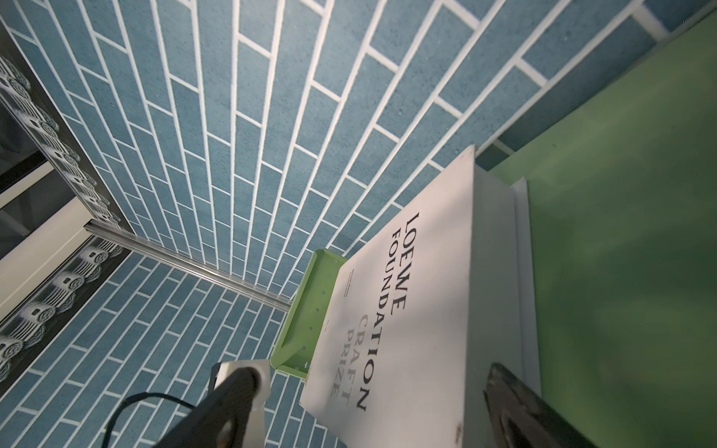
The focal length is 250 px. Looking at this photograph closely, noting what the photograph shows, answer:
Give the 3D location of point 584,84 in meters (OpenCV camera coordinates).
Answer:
(0.199, -0.128, 0.229)

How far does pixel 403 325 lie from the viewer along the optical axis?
16.1cm

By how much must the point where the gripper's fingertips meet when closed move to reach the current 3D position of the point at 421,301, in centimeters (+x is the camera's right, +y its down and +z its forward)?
(3.5, -1.2, 5.9)

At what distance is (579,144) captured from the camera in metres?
0.150

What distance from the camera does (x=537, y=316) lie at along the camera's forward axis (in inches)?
5.12

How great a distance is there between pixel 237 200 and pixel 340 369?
1.296 ft

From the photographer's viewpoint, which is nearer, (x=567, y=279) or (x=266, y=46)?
(x=567, y=279)

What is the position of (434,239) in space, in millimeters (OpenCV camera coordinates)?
(47, 3, 168)

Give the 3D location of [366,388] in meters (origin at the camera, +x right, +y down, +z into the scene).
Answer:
(0.002, 0.096, 0.170)

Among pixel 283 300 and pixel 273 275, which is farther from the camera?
pixel 283 300

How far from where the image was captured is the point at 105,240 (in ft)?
2.429

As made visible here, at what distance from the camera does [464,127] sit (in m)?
0.284

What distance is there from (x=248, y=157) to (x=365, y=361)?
0.345 metres

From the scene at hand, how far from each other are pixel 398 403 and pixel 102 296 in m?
0.921

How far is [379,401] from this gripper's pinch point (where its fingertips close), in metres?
0.073

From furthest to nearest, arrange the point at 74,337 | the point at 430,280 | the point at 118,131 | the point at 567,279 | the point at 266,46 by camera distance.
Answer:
the point at 74,337
the point at 118,131
the point at 266,46
the point at 430,280
the point at 567,279

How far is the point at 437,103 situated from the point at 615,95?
154 mm

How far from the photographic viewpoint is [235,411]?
83mm

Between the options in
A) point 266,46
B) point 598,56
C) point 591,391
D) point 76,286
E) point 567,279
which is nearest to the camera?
point 591,391

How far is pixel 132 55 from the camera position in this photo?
31.0 cm

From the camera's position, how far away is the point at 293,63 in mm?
276

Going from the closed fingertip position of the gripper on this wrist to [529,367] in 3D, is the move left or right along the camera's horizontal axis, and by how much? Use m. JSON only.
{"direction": "right", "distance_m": 0.081}

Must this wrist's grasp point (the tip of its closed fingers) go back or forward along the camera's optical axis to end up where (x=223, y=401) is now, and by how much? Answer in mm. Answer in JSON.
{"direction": "back", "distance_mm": 18}

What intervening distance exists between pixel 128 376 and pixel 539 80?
984 millimetres

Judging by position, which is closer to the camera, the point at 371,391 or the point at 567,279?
the point at 567,279

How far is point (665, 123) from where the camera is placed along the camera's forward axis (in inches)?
4.52

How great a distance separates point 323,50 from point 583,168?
0.814ft
